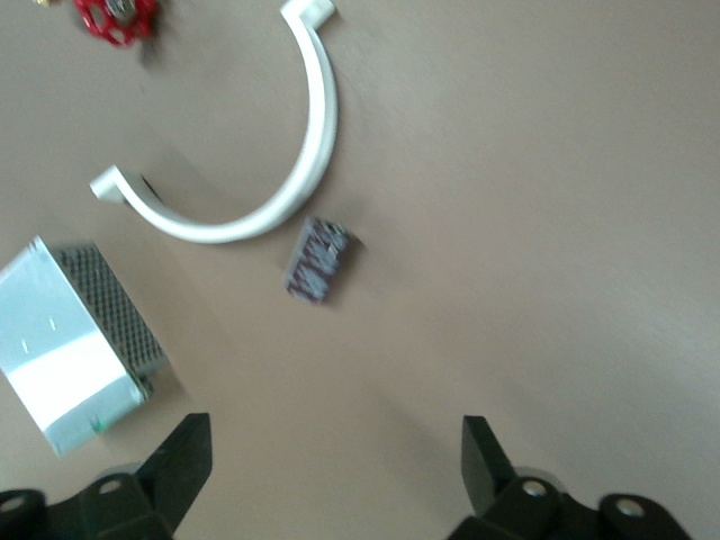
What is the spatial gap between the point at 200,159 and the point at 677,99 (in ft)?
0.94

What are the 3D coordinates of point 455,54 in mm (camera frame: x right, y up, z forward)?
(53, 127, 249)

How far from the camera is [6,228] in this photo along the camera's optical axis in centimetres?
34.4

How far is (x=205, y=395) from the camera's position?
324 millimetres

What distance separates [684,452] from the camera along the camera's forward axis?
253 millimetres

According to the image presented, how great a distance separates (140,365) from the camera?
305 mm

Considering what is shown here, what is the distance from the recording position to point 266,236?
0.29 meters

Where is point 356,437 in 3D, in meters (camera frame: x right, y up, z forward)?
(-0.005, -0.112, 0.301)

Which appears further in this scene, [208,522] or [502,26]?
[208,522]

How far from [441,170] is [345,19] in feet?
0.35

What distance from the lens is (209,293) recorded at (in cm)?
31.0

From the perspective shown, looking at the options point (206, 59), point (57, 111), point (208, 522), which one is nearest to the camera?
point (206, 59)

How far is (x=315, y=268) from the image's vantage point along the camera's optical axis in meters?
0.26

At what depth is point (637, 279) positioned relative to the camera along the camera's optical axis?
9.66 inches

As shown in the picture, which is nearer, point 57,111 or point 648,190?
point 648,190

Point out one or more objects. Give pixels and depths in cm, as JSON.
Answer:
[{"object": "grey metal box", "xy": [79, 339], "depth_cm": 29.7}, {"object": "dark little block", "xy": [321, 259], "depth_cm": 26.1}]

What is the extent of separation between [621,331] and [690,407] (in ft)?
0.19

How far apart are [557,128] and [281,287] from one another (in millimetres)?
195
